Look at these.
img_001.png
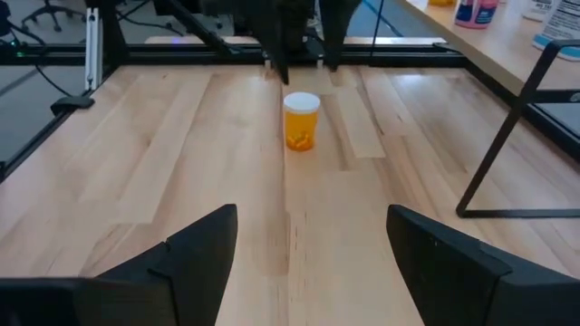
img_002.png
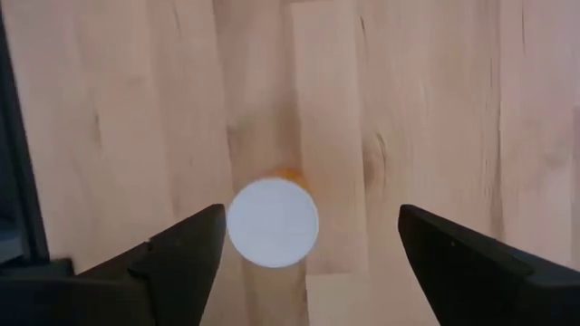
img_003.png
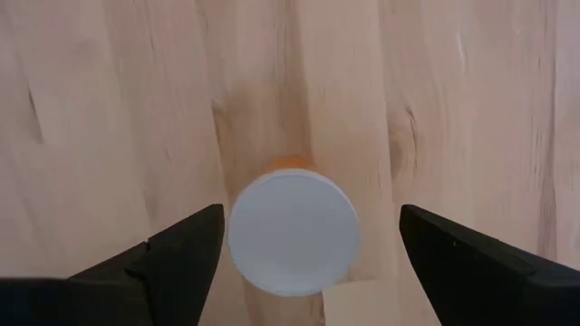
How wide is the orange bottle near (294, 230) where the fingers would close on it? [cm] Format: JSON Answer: {"estimate_cm": 4}
